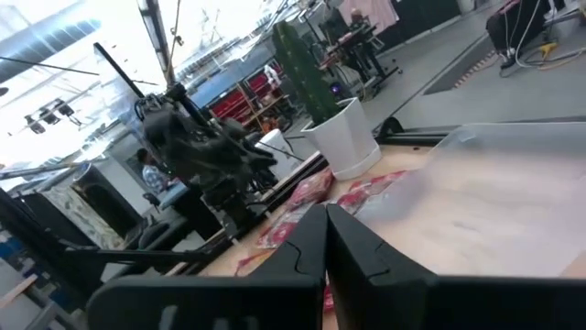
Comparing the spot at (385, 135) with the spot at (400, 230), the nearer to the camera is the spot at (400, 230).
The spot at (244, 297) has a depth from the camera of three centimetres.
From the spot at (383, 205) to the spot at (400, 230) it is seven centimetres.
The range offset of the spot at (558, 25) beyond the spot at (383, 205) is two hundred seventy-eight centimetres.
